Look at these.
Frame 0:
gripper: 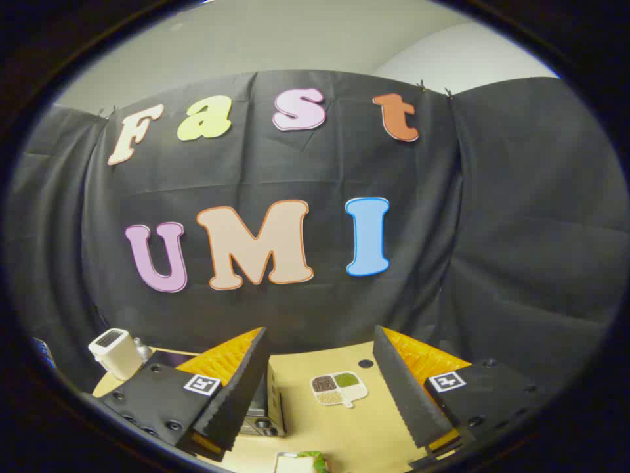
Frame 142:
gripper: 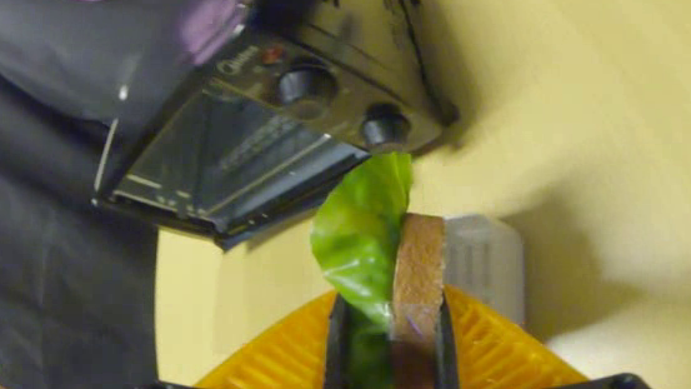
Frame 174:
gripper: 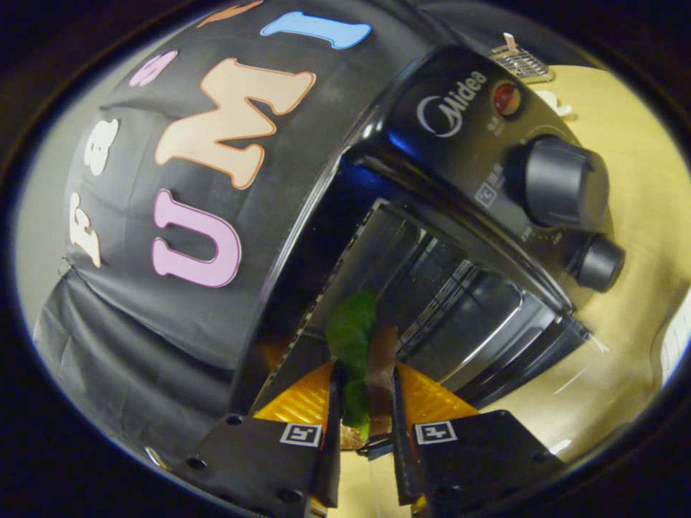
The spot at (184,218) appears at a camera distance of 52.3 centimeters.
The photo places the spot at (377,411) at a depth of 9.8 centimeters.
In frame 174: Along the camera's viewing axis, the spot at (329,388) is 10.0 centimeters out.
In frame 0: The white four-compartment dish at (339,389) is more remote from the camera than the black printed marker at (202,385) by 42.3 centimeters.
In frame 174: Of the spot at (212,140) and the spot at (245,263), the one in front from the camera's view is the spot at (212,140).
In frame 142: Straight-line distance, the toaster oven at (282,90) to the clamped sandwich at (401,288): 16.5 centimeters.
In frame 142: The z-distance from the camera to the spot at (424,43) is 38.3 centimeters.
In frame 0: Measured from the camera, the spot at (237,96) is 62.3 centimeters away.
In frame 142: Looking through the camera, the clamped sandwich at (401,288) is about 12.2 centimeters away.
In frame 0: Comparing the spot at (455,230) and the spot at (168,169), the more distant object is the spot at (455,230).
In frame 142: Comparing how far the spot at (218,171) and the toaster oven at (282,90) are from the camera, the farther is the spot at (218,171).
